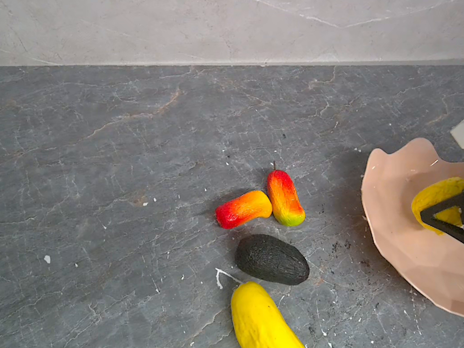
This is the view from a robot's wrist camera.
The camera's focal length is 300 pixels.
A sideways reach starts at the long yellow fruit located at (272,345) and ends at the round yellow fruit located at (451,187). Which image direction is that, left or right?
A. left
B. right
B
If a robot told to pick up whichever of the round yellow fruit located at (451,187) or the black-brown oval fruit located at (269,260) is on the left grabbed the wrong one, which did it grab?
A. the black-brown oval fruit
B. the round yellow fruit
B
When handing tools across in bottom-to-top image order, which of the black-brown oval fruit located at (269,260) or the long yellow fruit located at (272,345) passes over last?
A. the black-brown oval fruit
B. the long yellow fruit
A
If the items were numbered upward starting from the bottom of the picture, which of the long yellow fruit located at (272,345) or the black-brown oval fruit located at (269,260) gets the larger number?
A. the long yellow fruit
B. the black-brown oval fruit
B
